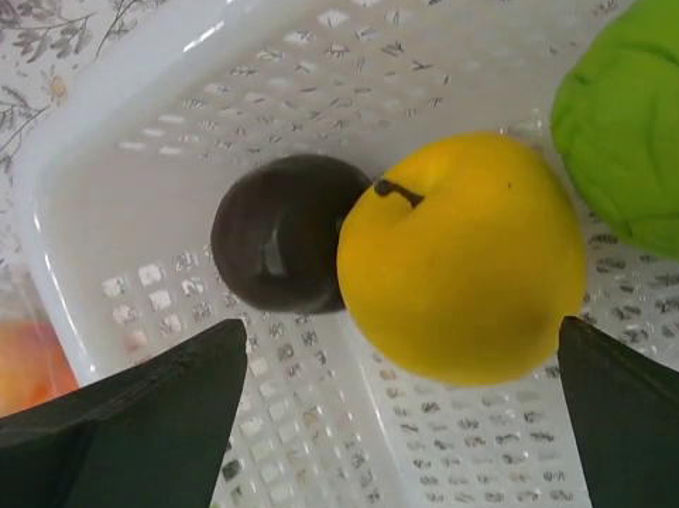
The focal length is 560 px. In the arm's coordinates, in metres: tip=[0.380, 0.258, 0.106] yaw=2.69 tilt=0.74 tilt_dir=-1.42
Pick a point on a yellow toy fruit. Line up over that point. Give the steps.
Yellow toy fruit: pixel (460, 251)
Where the gripper would land: (413, 323)
Error right in the picture ≈ 0.012 m
Error up in the picture ≈ 0.023 m
Picture right, in the arm's axes = (cos(yaw), sin(yaw)) = (cos(2.69), sin(2.69)) = (-0.900, 0.436)
Picture up, in the arm's axes = (-sin(yaw), cos(yaw)) = (-0.436, -0.900)
Move = error right × picture right + error up × picture up = 0.012 × (-0.900, 0.436) + 0.023 × (-0.436, -0.900) = (-0.021, -0.015) m
Goal = tip + move = (0.380, 0.258) + (-0.021, -0.015) = (0.359, 0.243) m
Distance to move = √((-0.021)² + (-0.015)²) = 0.026 m
Lined up to begin with (within 0.02 m)? 0.026 ≥ 0.02, so no
